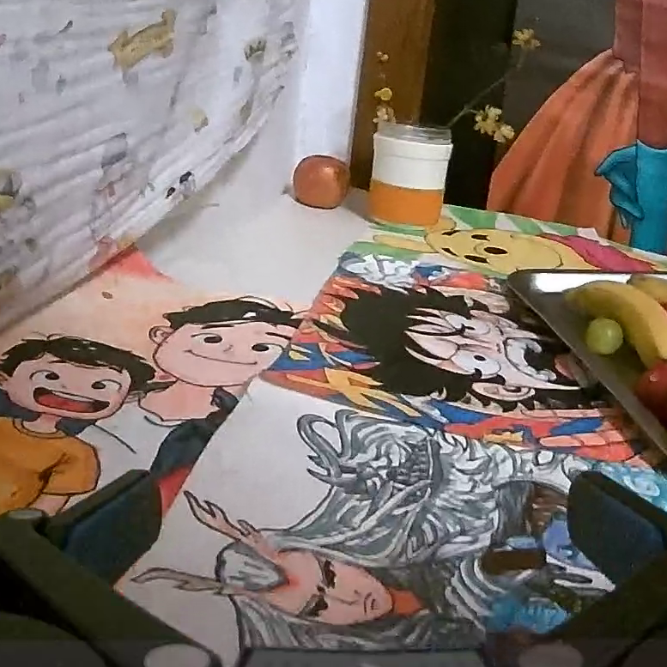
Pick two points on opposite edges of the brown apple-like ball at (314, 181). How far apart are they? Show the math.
True size ≈ 5.9 cm
Edge pixels: (292, 179), (346, 185)
Apparent size = √((346 − 292)² + (185 − 179)²) = 54 px
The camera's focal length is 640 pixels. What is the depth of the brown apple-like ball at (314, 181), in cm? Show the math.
Depth = focal length × true size / apparent size = 640 × 5.9 / 54 = 69.9 cm
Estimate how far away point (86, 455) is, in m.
0.223
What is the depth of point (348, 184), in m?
0.700
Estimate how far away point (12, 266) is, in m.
0.255
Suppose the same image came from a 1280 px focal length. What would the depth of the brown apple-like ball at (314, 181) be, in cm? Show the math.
Depth = focal length × true size / apparent size = 1280 × 5.9 / 54 = 139.9 cm
